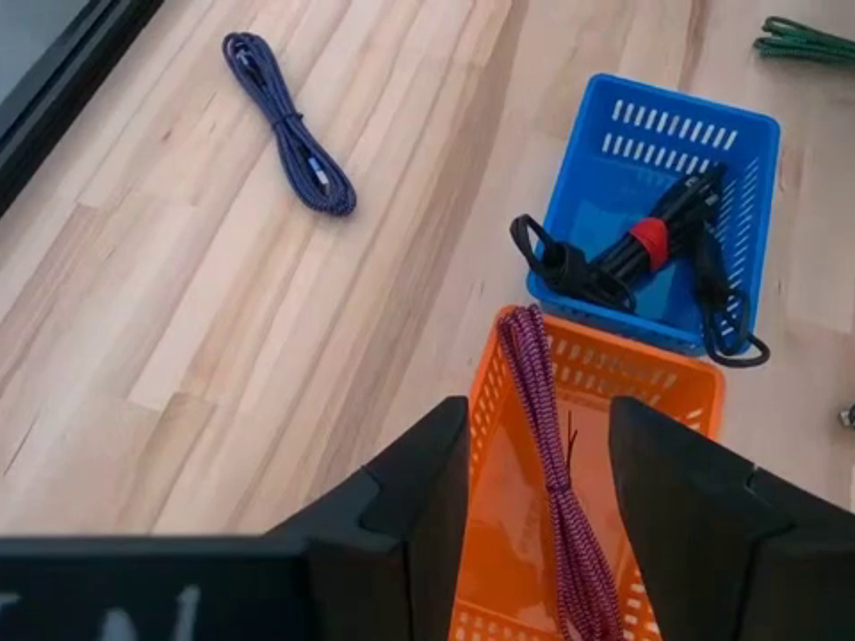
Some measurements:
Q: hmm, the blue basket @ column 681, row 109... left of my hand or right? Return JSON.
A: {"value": "right"}
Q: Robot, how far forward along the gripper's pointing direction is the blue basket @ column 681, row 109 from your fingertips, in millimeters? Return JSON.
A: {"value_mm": 271}
